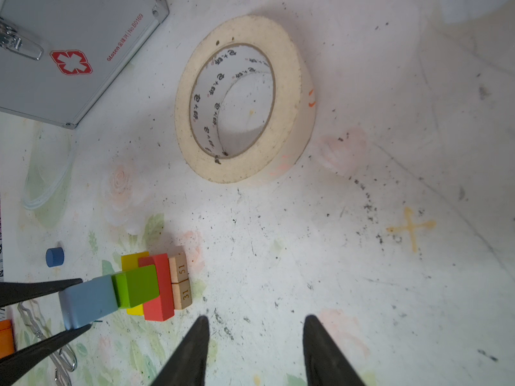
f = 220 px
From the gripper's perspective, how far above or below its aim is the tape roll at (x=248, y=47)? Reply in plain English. Move 11.2 cm up.
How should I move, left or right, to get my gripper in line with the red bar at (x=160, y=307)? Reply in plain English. left
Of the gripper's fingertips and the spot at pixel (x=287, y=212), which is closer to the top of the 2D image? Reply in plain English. The spot at pixel (x=287, y=212) is closer to the top edge than the gripper's fingertips.
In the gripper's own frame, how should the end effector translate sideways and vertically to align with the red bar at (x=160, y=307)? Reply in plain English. Shift 9.2 cm to the left and 9.2 cm down.
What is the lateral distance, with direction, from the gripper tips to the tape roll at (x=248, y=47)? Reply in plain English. Looks like 0.4 cm to the left.
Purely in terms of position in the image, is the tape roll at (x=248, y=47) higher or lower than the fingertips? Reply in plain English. In the image, the tape roll at (x=248, y=47) appears higher than the fingertips.
